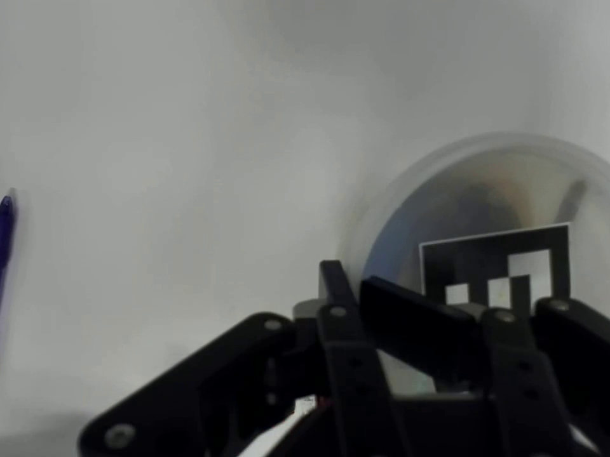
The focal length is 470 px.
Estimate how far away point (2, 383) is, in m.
0.318
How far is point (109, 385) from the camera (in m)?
0.308
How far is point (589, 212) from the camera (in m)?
0.185
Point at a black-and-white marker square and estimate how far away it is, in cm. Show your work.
Pixel: (502, 268)
Opposite edges: (423, 284), (569, 265)
Size in pixels = sqrt((569 - 423)^2 + (284 - 265)^2) = 147 px
Real size ≈ 6.1 cm
Depth = focal length * real size / size in pixels = 470 * 6.1 / 147 = 19.5 cm
